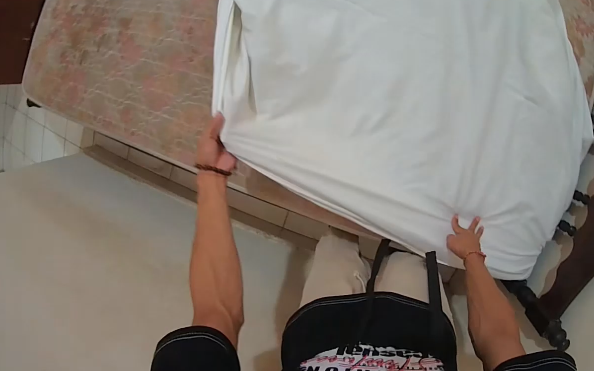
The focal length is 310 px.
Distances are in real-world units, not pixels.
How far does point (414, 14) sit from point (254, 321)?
90.5cm

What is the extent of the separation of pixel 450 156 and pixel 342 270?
14.62 inches

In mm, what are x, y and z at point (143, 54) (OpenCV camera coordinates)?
(-454, -372, 750)

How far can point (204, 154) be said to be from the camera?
0.51 metres

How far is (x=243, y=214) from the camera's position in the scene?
133.9cm

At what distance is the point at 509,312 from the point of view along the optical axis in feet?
1.20

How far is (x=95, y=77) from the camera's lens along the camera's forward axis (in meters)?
0.79

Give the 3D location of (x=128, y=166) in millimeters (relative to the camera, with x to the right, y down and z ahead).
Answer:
(-842, -87, 1361)

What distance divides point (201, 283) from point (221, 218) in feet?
0.38

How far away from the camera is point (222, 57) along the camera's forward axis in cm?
54.8

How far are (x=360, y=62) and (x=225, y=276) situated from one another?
0.53 meters

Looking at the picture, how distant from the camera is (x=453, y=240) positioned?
63.5 cm

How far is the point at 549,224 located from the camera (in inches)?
24.45

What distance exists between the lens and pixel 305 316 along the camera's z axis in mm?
837

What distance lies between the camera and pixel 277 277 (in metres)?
1.02

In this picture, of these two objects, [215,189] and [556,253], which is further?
[556,253]

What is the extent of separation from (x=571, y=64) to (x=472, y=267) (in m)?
0.58

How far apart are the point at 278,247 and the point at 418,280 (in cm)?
71.4

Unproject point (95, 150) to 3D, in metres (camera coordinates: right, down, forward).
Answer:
(-1.164, -0.189, 1.477)
